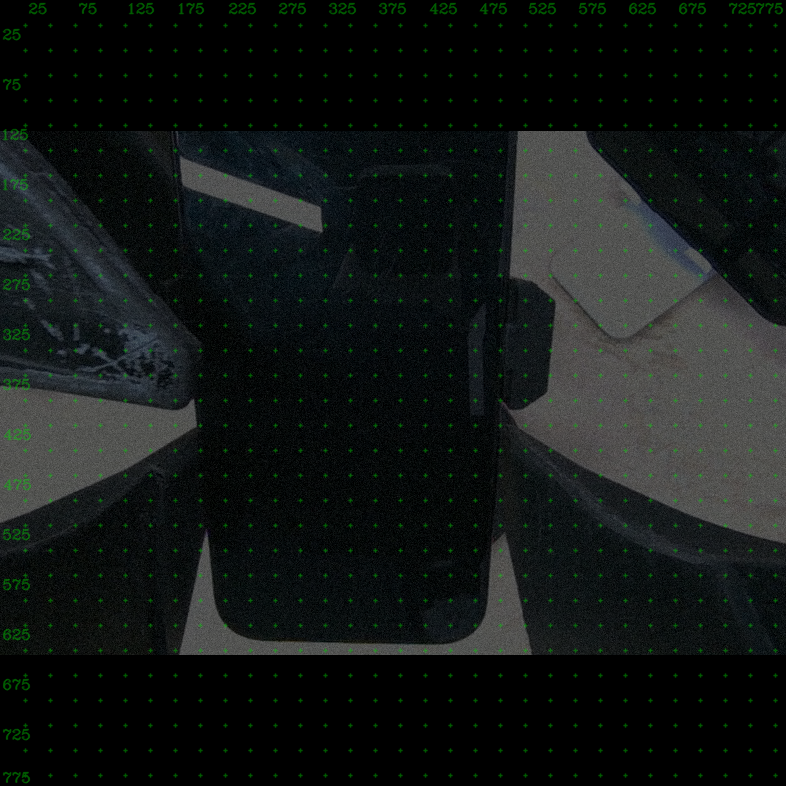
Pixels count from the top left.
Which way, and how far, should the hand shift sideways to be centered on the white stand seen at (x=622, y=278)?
6.2 inches to the right
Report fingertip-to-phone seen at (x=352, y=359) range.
1.4 inches
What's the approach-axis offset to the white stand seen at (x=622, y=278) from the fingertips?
6.6 inches
